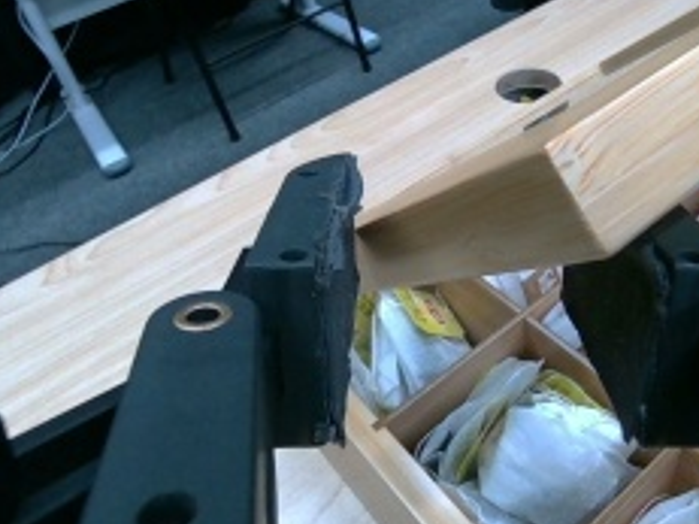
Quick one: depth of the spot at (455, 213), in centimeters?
Depth: 9.2 centimeters.

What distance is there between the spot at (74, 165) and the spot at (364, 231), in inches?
That's roughly 71.9 inches.

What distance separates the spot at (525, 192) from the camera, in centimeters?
Depth: 7.7 centimeters.

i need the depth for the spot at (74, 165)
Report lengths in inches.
The spot at (74, 165) sits about 70.3 inches away.

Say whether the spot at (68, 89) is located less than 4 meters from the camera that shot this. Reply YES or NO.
YES

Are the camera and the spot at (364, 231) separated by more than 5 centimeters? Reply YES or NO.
YES

